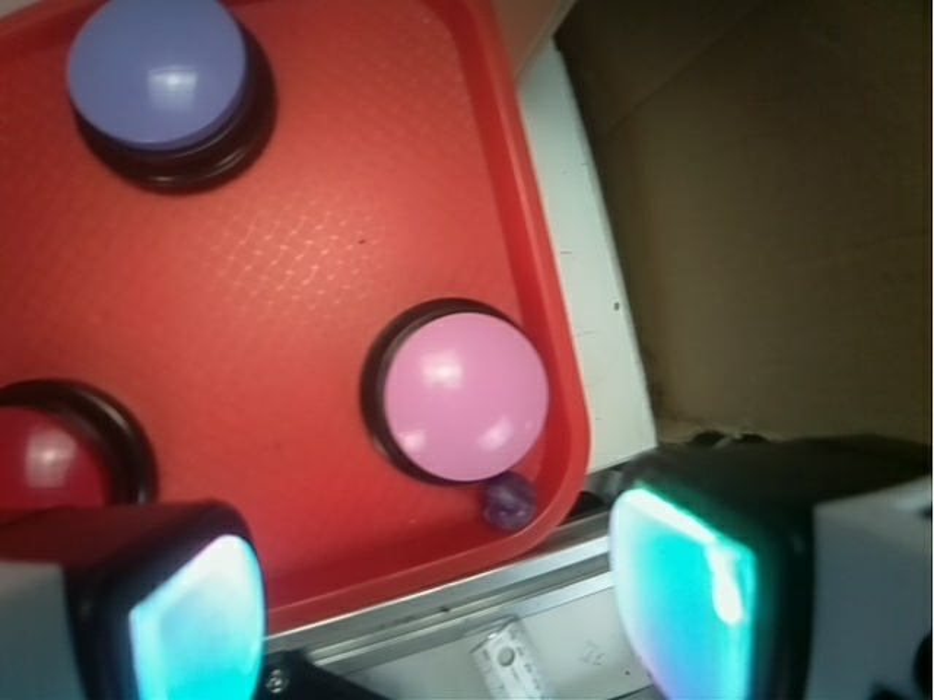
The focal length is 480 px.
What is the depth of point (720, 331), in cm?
22.3
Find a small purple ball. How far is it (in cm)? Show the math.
Position in the image: (511, 499)
Edges: (485, 501), (536, 501)
Size in pixels = 536 - 485 = 51 px
True size: about 2.4 cm
Depth = focal length * true size / size in pixels = 480 * 2.4 / 51 = 22.6 cm
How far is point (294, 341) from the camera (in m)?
0.219
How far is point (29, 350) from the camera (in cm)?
19.3
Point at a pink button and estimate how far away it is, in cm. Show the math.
Position in the image: (464, 394)
Edges: (465, 312), (465, 480)
Size in pixels = 480 - 312 = 168 px
True size: about 7.1 cm
Depth = focal length * true size / size in pixels = 480 * 7.1 / 168 = 20.3 cm
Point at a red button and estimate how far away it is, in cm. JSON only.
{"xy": [50, 465], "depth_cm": 16.6}
